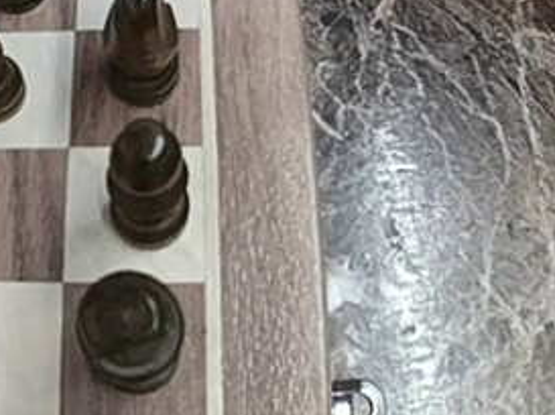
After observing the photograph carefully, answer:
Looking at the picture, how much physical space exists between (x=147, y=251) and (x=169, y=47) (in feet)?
0.140

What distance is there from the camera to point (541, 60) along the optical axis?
0.203 meters

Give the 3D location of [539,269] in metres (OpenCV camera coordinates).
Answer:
(0.072, 0.018, 0.183)

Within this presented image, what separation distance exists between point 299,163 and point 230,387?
51 mm

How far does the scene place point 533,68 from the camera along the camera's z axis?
202mm

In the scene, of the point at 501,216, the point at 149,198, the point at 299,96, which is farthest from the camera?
the point at 501,216

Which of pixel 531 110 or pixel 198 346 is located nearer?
pixel 198 346

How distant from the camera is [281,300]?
0.147m

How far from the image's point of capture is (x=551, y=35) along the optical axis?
0.679ft

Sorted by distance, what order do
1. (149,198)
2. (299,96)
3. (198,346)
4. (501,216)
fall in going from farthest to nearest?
(501,216), (299,96), (198,346), (149,198)

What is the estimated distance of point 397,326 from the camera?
0.568ft

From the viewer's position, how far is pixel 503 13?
20.7 cm

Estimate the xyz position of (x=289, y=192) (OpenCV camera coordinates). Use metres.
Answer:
(0.003, -0.003, 0.154)

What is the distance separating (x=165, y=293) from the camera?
0.098 meters

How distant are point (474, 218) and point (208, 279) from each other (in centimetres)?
7.9

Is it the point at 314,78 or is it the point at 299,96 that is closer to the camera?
the point at 299,96

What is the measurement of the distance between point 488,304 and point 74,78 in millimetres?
119

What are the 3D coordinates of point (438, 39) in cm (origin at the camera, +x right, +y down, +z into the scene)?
(4.9, -4.8, 20.0)

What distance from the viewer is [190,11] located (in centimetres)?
16.4

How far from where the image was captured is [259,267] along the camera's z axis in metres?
0.148

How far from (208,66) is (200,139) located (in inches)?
0.74

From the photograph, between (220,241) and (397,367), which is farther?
(397,367)
